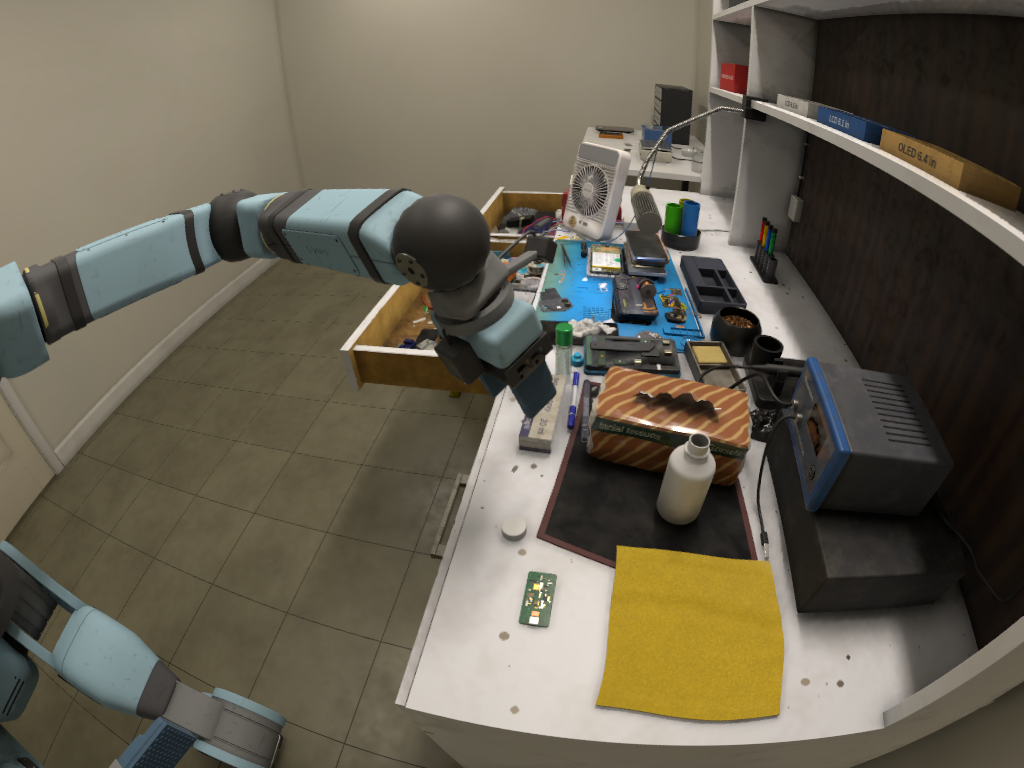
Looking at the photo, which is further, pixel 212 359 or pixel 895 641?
pixel 212 359

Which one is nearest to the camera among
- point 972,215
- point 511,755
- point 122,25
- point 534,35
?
point 972,215

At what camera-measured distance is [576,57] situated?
2.50 meters

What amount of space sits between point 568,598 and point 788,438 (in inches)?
12.67

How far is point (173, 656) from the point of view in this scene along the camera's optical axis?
3.318ft

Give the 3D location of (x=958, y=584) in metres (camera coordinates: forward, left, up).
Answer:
(0.385, -0.558, -0.251)

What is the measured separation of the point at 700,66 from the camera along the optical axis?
2.24 metres

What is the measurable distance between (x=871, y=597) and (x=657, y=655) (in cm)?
24.3

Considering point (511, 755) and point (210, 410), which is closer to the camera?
point (511, 755)

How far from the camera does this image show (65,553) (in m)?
1.23

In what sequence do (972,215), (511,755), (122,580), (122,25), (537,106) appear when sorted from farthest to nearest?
(537,106), (122,25), (122,580), (511,755), (972,215)

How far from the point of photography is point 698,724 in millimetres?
337

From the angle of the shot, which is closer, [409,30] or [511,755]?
[511,755]

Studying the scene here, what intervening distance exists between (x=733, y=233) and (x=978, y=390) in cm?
84.8

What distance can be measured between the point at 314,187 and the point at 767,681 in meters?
3.93

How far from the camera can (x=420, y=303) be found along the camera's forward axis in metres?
1.15

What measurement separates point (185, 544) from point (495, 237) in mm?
1435

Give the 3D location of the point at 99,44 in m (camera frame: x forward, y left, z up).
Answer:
(1.311, 2.000, 1.646)

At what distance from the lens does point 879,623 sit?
0.38 m

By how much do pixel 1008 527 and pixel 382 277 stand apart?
715 mm

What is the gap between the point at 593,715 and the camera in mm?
357

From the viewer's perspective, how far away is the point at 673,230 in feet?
3.71

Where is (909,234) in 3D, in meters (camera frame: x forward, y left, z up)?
(0.565, -0.635, 0.239)
